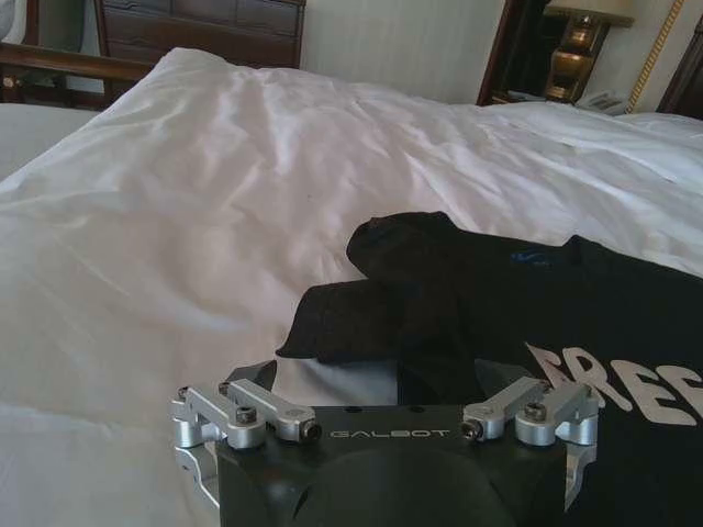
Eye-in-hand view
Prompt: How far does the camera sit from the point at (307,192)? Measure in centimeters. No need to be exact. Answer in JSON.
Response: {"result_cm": 49}

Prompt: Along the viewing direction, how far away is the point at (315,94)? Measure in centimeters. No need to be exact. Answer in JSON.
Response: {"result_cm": 105}

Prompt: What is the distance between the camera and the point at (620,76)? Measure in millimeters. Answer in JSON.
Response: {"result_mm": 2226}

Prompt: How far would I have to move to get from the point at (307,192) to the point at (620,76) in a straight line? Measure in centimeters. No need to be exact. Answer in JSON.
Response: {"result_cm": 243}

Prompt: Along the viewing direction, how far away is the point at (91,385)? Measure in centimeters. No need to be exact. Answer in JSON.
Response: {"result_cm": 20}

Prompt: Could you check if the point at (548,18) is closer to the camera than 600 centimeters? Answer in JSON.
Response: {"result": true}

